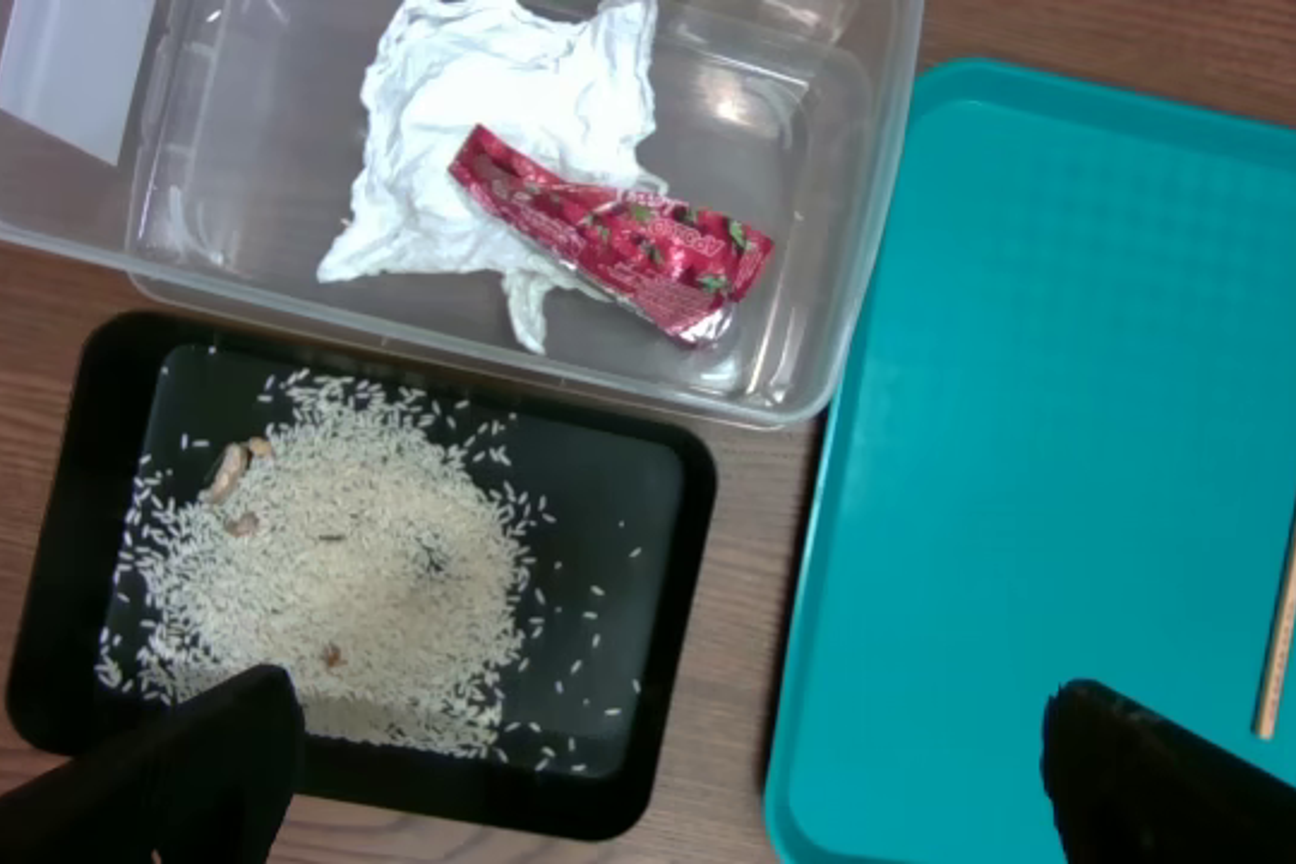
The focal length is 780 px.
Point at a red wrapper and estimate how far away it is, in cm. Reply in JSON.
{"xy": [670, 255], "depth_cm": 33.7}
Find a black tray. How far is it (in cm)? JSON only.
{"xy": [622, 469], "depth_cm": 37.5}
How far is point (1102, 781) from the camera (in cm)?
8.3
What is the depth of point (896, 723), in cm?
38.9
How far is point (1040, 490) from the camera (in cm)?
39.5
